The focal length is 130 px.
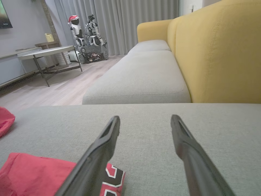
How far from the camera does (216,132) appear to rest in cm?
28.6

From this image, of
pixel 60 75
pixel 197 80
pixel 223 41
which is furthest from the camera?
pixel 60 75

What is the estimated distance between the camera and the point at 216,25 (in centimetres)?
44.1

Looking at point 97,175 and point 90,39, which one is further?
point 90,39

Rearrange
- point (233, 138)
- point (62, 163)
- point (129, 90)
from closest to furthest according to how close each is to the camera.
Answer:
point (62, 163) < point (233, 138) < point (129, 90)

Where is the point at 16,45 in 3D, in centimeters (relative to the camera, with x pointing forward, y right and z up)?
(258.8, -203.2, 93.9)

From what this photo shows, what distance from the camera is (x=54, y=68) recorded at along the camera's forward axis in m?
3.201

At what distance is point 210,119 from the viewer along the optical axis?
335mm

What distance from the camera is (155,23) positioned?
263.8 cm

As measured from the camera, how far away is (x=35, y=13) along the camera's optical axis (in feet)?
9.862

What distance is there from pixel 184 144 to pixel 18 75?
285.7 centimetres

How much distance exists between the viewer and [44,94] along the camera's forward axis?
1.835m

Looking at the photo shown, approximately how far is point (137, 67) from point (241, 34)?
60.8 centimetres

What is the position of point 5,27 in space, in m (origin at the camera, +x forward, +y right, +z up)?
(2.360, -2.050, 1.145)

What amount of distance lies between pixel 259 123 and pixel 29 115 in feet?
2.398

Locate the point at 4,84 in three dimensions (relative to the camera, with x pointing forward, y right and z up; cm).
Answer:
(206.0, -181.3, 18.4)

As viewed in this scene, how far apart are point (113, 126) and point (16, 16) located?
11.709 feet

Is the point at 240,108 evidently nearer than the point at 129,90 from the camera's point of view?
Yes

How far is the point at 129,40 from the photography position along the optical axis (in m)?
3.673

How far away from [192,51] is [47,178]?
72.1cm

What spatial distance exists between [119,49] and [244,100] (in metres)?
3.666

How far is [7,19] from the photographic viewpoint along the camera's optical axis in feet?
7.870
